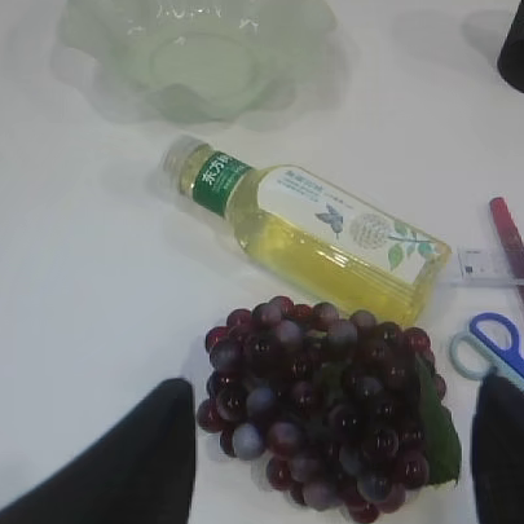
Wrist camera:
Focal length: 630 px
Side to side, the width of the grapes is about 14.0 centimetres.
